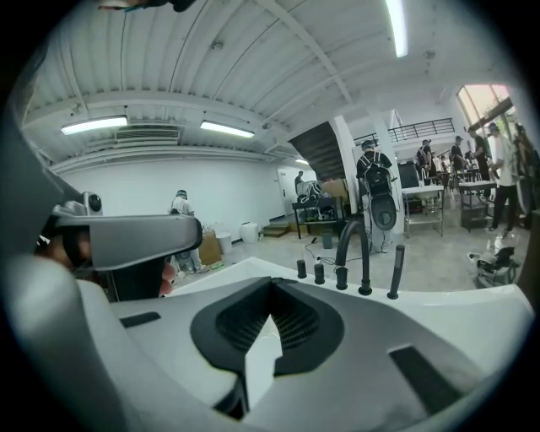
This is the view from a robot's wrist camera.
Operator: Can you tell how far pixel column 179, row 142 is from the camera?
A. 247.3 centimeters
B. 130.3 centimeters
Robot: A.
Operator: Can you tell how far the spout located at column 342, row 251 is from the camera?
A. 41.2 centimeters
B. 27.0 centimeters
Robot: B.
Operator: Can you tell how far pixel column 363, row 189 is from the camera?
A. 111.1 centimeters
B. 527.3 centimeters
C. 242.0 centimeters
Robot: C.
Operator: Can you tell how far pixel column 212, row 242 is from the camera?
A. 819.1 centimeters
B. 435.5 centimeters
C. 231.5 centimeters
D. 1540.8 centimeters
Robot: C.
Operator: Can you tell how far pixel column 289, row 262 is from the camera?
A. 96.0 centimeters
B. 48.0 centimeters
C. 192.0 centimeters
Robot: C.
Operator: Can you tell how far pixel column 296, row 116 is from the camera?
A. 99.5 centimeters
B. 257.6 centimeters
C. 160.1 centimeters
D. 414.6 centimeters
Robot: B.
